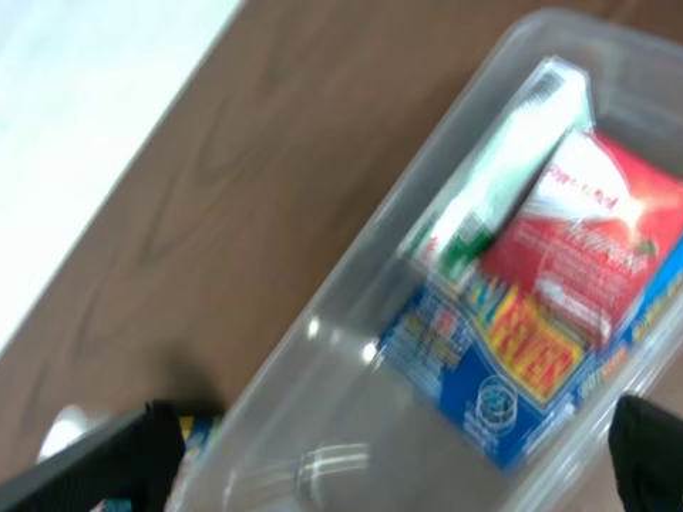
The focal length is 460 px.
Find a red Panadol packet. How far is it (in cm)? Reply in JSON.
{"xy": [591, 235], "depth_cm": 21.2}
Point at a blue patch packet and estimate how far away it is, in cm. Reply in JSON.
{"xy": [510, 374], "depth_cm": 24.4}
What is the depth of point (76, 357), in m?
0.44
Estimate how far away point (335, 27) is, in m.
0.41
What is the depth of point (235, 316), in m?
0.37
